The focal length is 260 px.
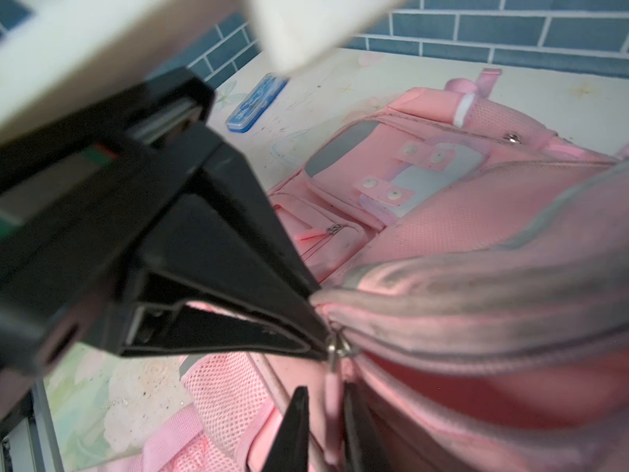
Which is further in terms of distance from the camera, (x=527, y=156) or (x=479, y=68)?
(x=479, y=68)

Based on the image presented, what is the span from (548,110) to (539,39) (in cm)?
12.9

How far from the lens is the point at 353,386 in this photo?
0.288ft

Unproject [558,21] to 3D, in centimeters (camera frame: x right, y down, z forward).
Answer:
(32.9, -27.1, 35.8)

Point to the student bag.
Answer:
(512, 286)

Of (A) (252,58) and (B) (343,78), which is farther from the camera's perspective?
(A) (252,58)

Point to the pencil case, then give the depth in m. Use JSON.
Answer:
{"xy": [256, 102], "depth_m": 0.532}

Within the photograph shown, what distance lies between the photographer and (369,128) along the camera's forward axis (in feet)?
1.07

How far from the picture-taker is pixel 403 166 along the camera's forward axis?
10.71 inches

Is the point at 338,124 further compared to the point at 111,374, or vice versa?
the point at 338,124

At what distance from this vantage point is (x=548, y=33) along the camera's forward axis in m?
0.37

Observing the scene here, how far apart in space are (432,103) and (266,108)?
0.34m

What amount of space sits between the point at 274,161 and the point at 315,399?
1.263 feet

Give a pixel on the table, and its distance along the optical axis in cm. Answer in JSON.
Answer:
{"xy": [347, 89], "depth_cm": 49.4}

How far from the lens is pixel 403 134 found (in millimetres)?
300

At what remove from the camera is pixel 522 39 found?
0.40 m

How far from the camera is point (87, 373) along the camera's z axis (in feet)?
1.05

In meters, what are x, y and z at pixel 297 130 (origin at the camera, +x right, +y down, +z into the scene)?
(-0.029, -0.170, 0.467)

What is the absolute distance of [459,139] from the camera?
26.4cm

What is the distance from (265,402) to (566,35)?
548 mm
